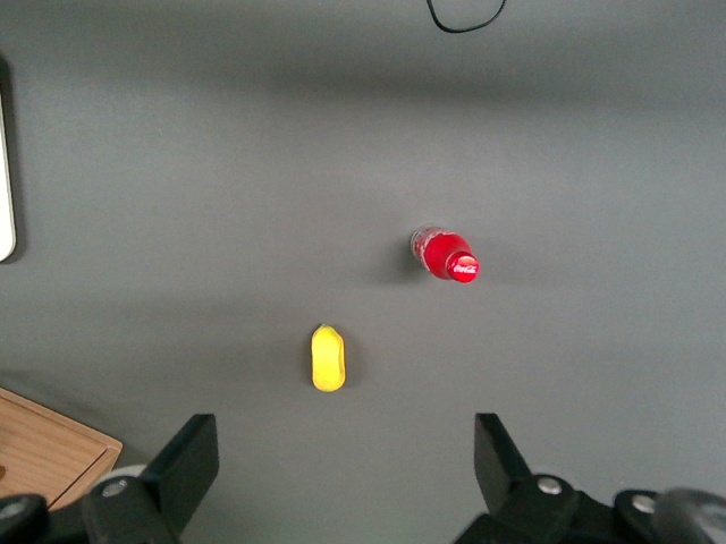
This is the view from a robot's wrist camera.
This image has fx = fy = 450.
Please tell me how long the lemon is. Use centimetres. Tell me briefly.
8.6 cm end to end.
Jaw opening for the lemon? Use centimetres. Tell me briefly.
Just about 4.4 cm.
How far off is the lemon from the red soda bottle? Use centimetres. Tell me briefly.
My estimate is 21.2 cm.
